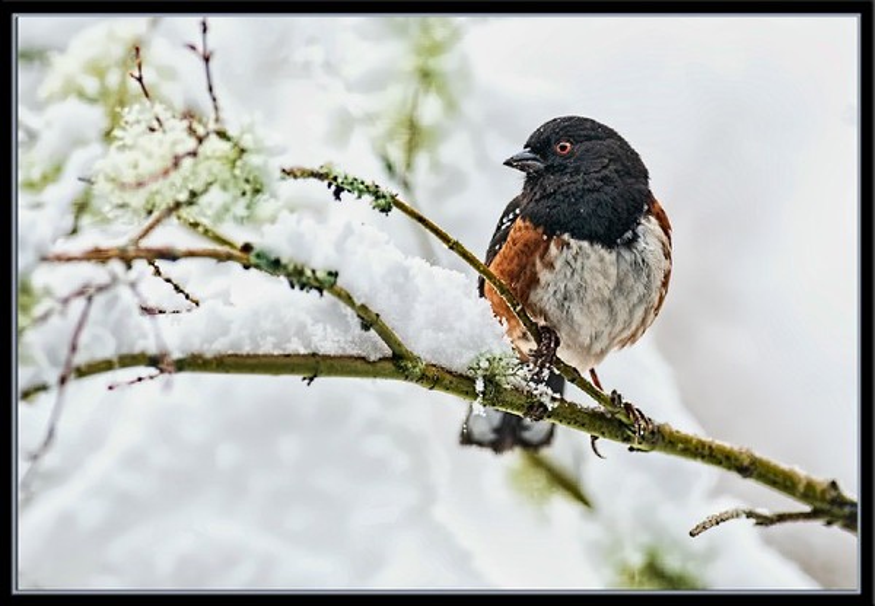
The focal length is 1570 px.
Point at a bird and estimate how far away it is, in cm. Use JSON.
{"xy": [573, 261], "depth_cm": 66.9}
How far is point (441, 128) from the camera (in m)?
0.693
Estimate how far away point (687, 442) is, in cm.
61.7
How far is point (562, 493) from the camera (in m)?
0.730
